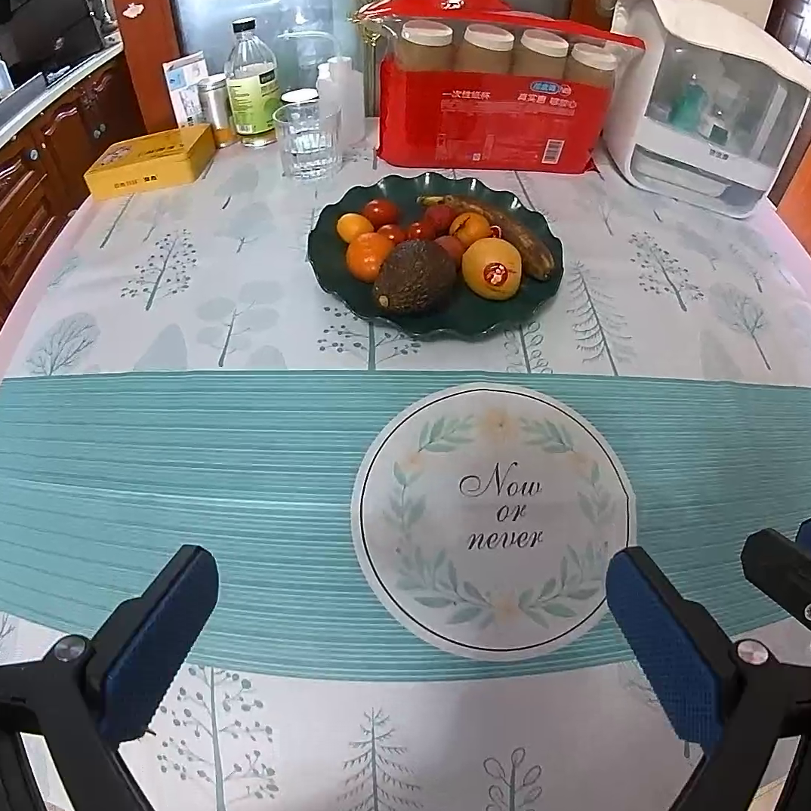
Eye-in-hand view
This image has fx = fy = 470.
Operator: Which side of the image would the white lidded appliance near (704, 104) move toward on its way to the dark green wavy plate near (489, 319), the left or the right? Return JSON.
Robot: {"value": "left"}
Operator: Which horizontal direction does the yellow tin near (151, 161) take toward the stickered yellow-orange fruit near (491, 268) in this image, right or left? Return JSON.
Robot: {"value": "right"}
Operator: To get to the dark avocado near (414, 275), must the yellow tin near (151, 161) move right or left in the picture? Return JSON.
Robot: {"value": "right"}
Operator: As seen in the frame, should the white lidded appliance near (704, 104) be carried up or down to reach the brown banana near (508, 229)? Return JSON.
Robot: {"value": "down"}
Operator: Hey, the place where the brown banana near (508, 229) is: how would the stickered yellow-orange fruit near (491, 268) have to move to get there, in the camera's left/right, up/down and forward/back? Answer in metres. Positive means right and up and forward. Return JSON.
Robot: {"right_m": 0.027, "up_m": 0.056, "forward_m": 0.043}
